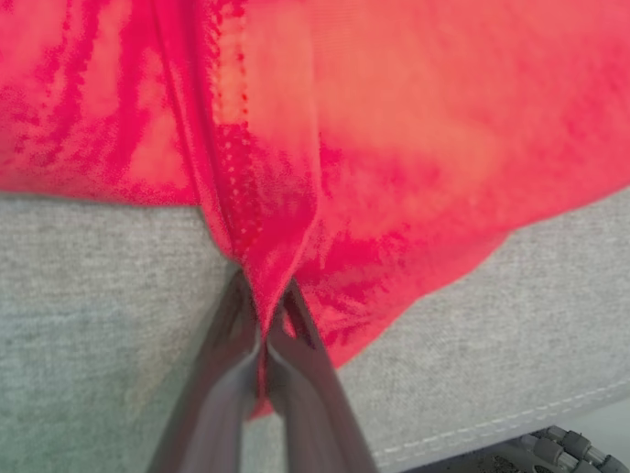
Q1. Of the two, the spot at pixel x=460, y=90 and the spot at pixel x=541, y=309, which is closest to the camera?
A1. The spot at pixel x=460, y=90 is closer.

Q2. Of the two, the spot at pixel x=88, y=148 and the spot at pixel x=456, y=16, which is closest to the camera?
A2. The spot at pixel x=88, y=148 is closer.

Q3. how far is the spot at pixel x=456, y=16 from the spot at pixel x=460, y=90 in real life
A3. Somewhere around 0.6in.

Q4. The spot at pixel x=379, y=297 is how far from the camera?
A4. Roughly 4.5in from the viewpoint.

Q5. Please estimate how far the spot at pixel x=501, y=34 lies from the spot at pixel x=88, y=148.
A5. The distance is about 3.8in.

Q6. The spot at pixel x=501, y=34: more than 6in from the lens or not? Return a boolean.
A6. false

